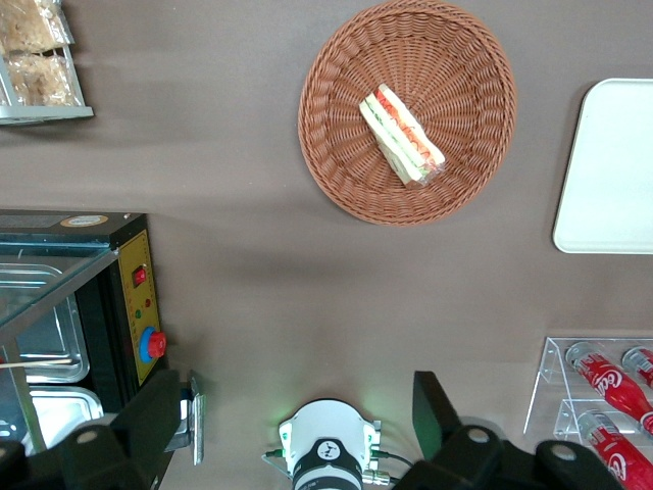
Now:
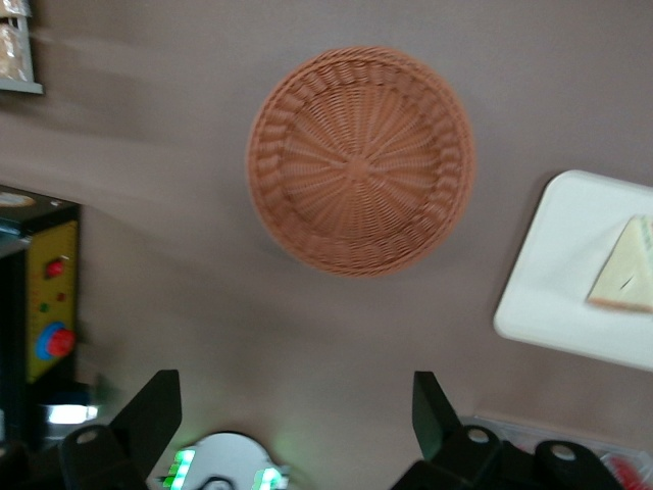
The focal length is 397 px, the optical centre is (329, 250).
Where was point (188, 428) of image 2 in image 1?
[280, 404]
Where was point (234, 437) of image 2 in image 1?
[327, 402]
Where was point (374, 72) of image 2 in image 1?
[404, 25]
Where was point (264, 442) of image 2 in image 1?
[353, 403]
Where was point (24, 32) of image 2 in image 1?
[70, 59]
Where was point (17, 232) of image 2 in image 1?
[108, 245]
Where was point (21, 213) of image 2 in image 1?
[105, 229]
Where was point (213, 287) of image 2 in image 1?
[283, 265]
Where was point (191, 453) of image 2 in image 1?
[289, 426]
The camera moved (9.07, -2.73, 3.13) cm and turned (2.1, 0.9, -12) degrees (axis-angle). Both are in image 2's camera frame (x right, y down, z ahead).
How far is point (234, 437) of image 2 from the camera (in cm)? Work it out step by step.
In image 1: (327, 402)
Lens distortion: small
Corrected for the turn = (327, 402) rotated by (-2.1, -0.9, 12) degrees = (287, 414)
Shift in x = 287 − 234 = 53 px
Pixels from centre = 287 − 329 = -42 px
Depth = (focal length × move right − pixels from centre × move ahead) / shift = (397 × 9.07 − (-42) × 3.13) / 53 = (3600.79 − (-131.46)) / 53 = 3732.25 / 53 = 70.4 cm
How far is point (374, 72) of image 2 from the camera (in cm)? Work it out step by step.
In image 1: (404, 25)
Lens distortion: small
Corrected for the turn = (404, 25) rotated by (-2.1, -0.9, 12) degrees = (439, 64)
Shift in x = 439 − 374 = 65 px
Pixels from centre = 439 − 329 = 110 px
Depth = (focal length × move right − pixels from centre × move ahead) / shift = (397 × 9.07 − 110 × 3.13) / 65 = (3600.79 − 344.3) / 65 = 3256.49 / 65 = 50.1 cm
